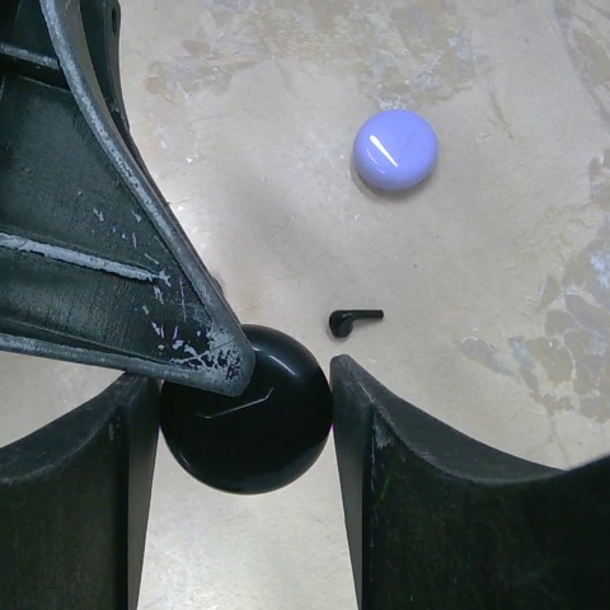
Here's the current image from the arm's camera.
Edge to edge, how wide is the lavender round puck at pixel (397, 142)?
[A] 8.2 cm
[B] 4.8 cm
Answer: B
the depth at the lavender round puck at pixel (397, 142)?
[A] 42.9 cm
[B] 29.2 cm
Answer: B
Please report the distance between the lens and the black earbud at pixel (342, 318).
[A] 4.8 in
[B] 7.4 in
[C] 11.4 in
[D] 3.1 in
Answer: C
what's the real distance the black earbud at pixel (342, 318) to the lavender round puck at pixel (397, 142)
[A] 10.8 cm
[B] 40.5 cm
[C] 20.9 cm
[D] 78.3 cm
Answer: A
